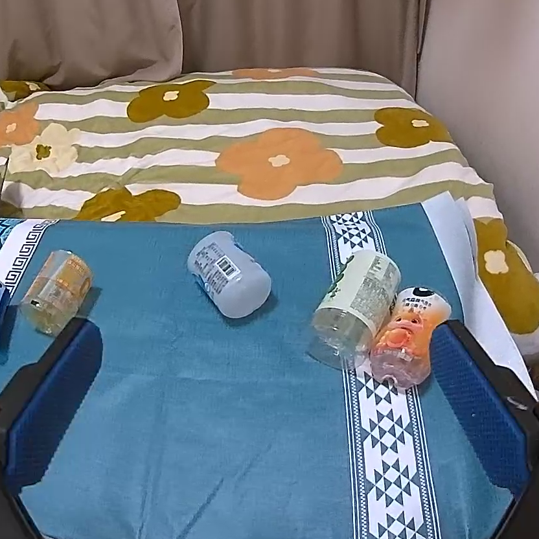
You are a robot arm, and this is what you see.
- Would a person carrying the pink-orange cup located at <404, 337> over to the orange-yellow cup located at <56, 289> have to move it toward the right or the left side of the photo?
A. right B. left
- B. left
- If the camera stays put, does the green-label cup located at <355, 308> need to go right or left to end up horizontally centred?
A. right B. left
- B. left
